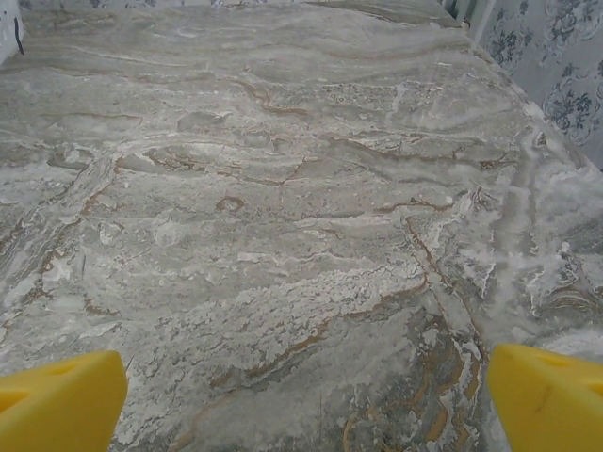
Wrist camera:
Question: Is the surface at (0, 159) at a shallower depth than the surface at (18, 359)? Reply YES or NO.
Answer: NO.

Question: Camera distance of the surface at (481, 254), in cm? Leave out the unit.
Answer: 18.7

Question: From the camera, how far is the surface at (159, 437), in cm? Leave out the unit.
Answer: 13.2

